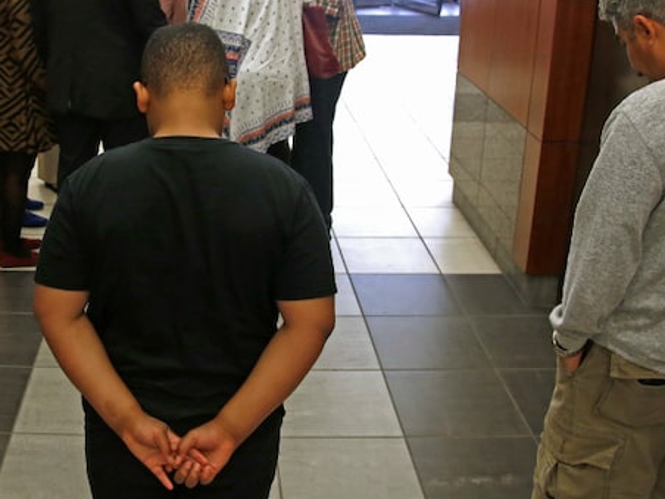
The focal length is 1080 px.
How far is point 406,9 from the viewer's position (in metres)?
13.5

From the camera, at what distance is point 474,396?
397cm

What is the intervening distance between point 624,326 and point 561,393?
0.26 meters

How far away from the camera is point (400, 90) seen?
30.1 ft

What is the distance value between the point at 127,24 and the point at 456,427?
2.01 m

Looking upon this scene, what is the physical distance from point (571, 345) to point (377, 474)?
124 centimetres

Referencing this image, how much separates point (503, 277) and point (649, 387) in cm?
276

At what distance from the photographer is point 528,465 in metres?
3.54

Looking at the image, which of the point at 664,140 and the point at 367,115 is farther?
the point at 367,115

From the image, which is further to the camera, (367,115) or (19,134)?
(367,115)

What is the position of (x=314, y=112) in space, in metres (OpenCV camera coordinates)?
(-0.08, -0.62, 4.89)

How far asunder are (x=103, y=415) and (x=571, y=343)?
103 cm

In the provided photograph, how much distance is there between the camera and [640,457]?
2.43 meters

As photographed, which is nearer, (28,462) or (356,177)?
(28,462)

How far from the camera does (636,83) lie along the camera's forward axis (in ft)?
13.3

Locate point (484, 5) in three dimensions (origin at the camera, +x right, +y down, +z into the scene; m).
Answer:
(0.76, -1.22, 5.48)

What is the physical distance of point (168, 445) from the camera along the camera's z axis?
6.10ft

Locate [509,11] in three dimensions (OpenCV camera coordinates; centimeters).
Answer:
(81, -110, 504)

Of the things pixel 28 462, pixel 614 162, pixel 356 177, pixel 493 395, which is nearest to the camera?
pixel 614 162

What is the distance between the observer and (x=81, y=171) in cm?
180

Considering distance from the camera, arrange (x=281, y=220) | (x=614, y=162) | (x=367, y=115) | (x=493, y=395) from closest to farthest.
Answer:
(x=281, y=220) → (x=614, y=162) → (x=493, y=395) → (x=367, y=115)

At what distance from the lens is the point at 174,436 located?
1.87m

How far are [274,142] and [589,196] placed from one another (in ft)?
6.97
